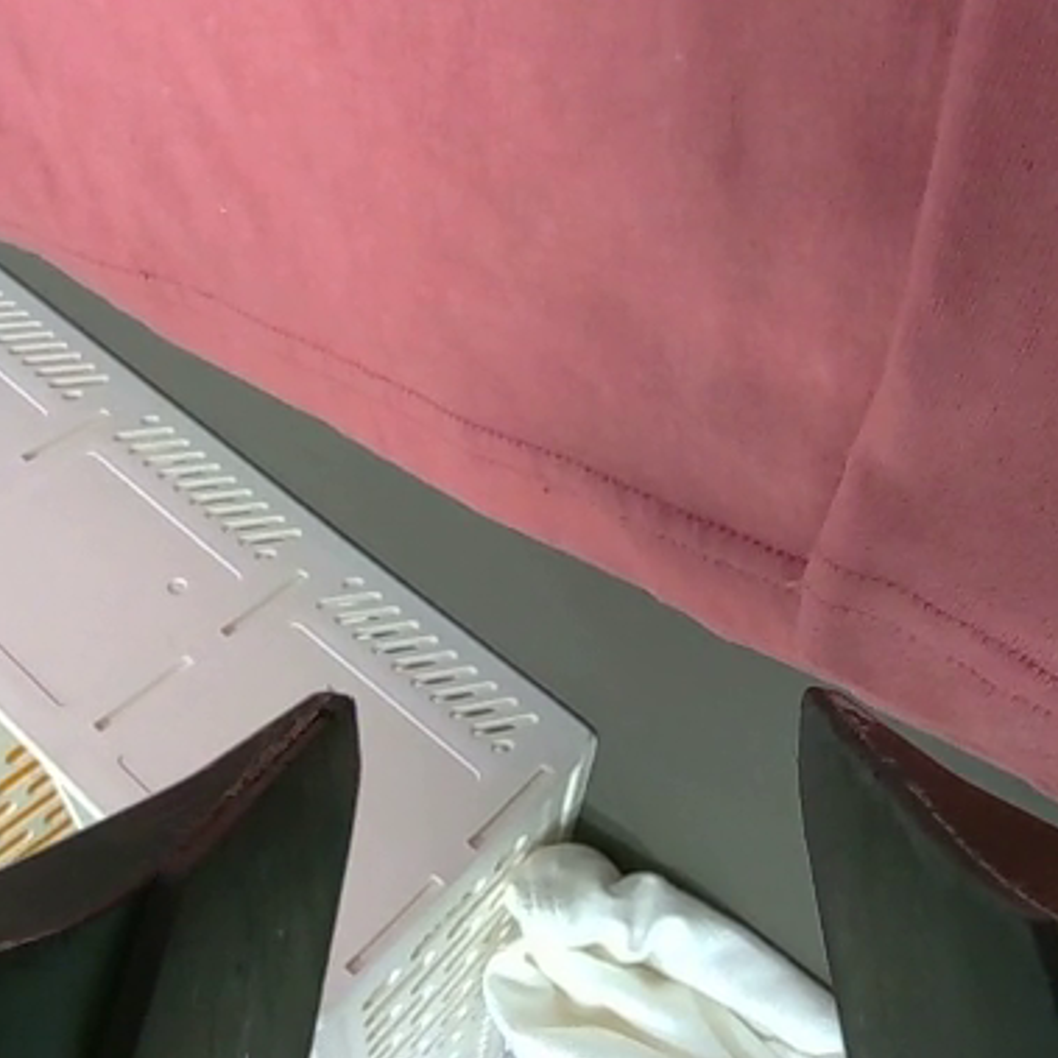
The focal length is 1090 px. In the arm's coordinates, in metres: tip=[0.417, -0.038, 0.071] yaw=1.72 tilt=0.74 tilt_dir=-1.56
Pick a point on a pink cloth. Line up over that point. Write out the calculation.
Pink cloth: pixel (933, 286)
Going straight down, the gripper lands at: (773, 540)
Error right in the picture ≈ 0.017 m
Error up in the picture ≈ 0.054 m
Picture right, in the arm's axes = (cos(yaw), sin(yaw)) = (cos(1.72), sin(1.72)) = (-0.149, 0.989)
Picture up, in the arm's axes = (-sin(yaw), cos(yaw)) = (-0.989, -0.149)
Move = error right * picture right + error up * picture up = 0.017 * (-0.149, 0.989) + 0.054 * (-0.989, -0.149) = (-0.056, 0.009) m
Goal = tip + move = (0.417, -0.038) + (-0.056, 0.009) = (0.361, -0.029) m
Length of the move = sqrt((-0.056)^2 + 0.009^2) = 0.057 m
Lined up already (within 0.02 m)? 0.057 >= 0.02, so no
